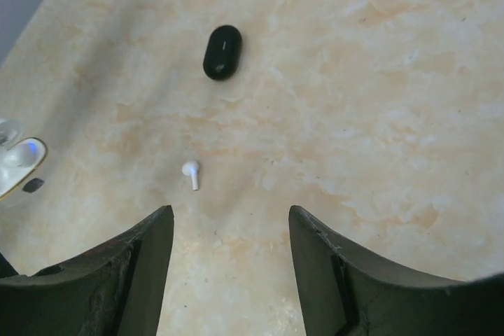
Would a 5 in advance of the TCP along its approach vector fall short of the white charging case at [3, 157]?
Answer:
No
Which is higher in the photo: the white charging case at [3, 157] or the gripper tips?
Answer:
The white charging case at [3, 157]
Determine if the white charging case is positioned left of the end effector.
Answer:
Yes
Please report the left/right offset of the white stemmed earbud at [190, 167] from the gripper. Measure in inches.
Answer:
1.8 in left
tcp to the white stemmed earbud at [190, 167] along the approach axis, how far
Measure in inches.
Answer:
5.0 in
